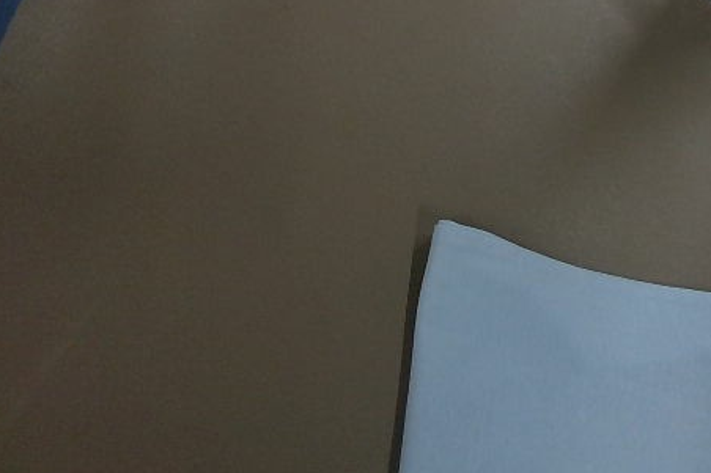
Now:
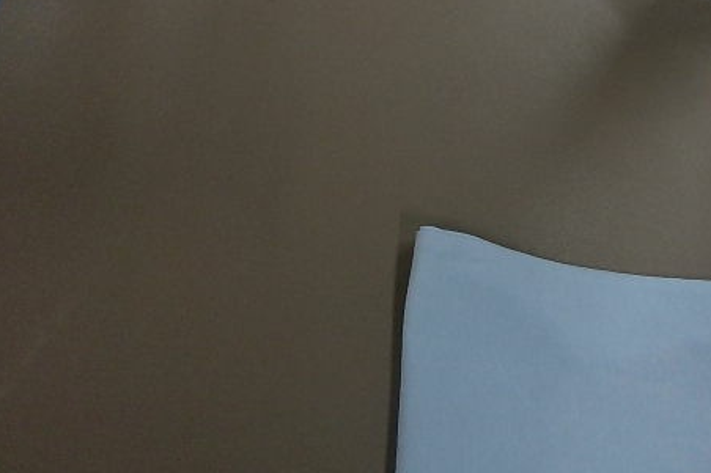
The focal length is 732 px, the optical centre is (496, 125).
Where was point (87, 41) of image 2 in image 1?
[103, 50]
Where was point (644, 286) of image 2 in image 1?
[657, 294]
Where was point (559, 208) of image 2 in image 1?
[571, 215]
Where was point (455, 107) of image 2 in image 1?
[468, 115]
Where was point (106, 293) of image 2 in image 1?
[123, 301]
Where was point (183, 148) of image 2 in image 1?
[198, 156]
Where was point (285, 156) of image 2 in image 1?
[299, 164]
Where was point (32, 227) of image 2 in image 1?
[49, 235]
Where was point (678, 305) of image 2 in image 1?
[691, 313]
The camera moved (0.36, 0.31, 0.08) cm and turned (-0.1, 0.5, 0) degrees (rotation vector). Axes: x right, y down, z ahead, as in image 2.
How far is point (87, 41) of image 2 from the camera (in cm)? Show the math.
In image 1: (103, 50)
Lens distortion: small
With the camera's turn undone = (103, 50) rotated by (0.1, -0.5, 0) degrees = (95, 48)
Disparity in x = 95 - 87 = 8 px, too small to triangulate
Depth ≈ 34.4 cm
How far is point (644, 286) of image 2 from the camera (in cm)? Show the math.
In image 1: (657, 294)
Lens distortion: small
With the camera's turn undone = (657, 294) rotated by (0.1, -0.5, 0) degrees = (650, 292)
Disparity in x = 650 - 644 = 6 px, too small to triangulate
Depth ≈ 38.6 cm
